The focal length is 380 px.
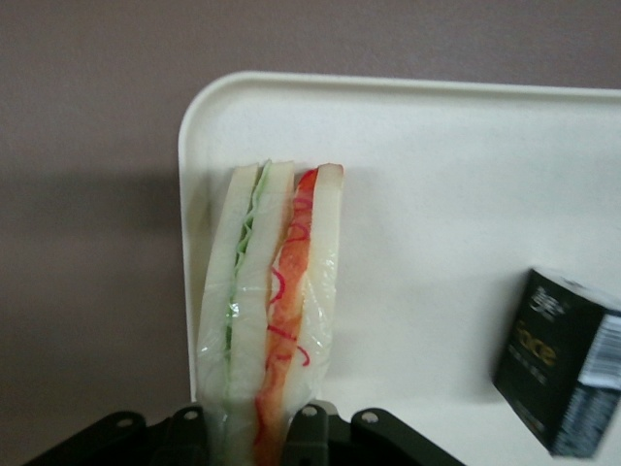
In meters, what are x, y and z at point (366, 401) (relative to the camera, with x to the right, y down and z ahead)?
(0.030, 0.092, 0.211)

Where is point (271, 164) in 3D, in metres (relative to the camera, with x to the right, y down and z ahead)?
(-0.018, -0.031, 0.161)

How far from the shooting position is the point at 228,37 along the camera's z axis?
171mm

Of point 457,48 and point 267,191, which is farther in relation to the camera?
point 457,48

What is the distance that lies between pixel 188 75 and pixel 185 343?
0.135 m

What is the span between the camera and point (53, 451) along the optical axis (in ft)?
0.316

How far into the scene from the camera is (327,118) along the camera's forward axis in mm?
179

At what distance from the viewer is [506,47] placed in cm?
17.8

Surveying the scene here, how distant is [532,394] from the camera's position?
17.9cm

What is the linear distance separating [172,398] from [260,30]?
19.5 centimetres

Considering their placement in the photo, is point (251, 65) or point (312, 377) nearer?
point (312, 377)

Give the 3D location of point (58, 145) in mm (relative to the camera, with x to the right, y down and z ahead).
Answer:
(-121, -44, 178)

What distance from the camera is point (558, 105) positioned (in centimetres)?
18.5

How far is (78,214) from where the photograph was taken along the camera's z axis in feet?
0.607

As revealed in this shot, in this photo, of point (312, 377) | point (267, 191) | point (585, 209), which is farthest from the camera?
point (585, 209)

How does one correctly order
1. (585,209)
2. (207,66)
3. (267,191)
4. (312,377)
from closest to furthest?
1. (312,377)
2. (267,191)
3. (207,66)
4. (585,209)

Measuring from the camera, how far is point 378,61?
17.6 centimetres

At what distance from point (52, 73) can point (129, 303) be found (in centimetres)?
11.5

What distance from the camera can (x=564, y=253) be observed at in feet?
0.656

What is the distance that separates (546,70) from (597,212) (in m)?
0.078

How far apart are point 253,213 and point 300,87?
0.072 m

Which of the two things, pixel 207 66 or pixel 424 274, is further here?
pixel 424 274
